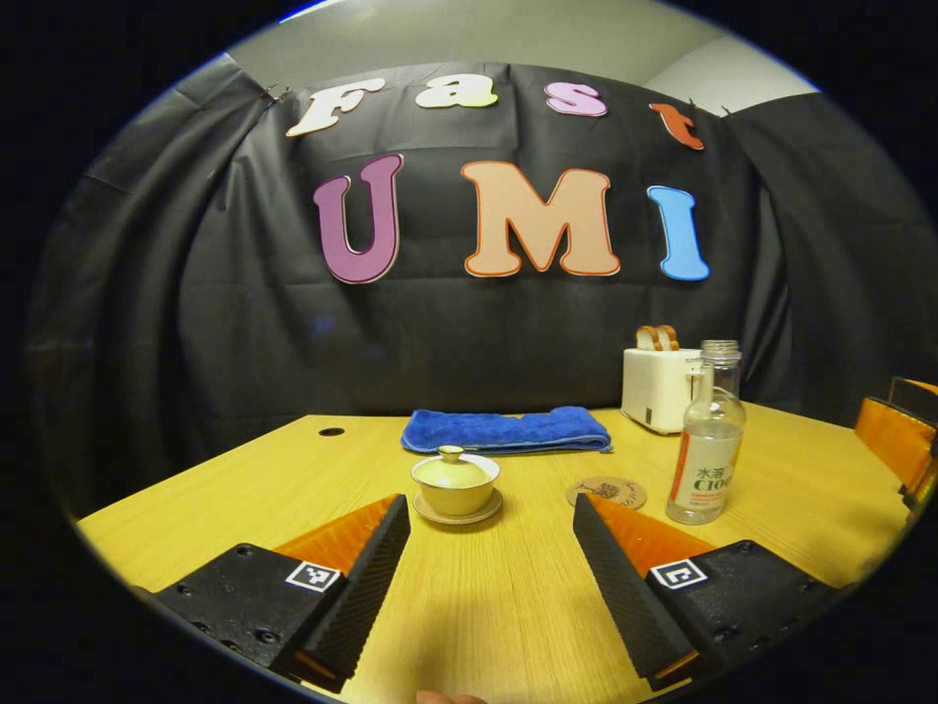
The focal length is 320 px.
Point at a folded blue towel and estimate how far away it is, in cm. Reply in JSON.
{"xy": [507, 429], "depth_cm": 46.8}
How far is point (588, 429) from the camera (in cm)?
45.0
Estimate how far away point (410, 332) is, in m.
0.633
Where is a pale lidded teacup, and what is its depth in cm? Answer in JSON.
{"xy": [455, 483], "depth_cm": 25.0}
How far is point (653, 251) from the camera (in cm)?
61.5
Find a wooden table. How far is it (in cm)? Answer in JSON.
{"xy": [273, 496], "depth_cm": 28.1}
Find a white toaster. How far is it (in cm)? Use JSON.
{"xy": [656, 384], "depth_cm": 47.1}
